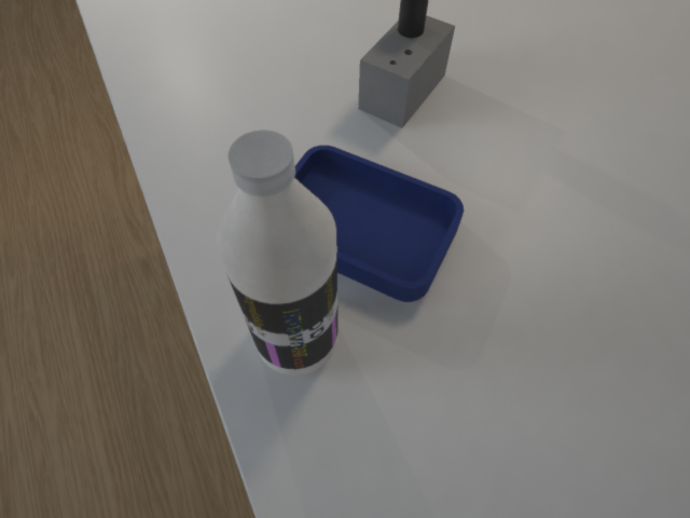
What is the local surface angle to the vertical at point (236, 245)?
26°

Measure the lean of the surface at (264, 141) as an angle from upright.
90°

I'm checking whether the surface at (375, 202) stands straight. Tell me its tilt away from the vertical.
90°

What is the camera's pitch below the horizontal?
58°

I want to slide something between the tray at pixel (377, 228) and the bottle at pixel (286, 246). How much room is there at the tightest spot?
1.4 inches

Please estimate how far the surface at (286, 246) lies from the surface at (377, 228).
8.6 inches

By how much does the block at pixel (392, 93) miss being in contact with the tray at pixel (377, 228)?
3.2 inches

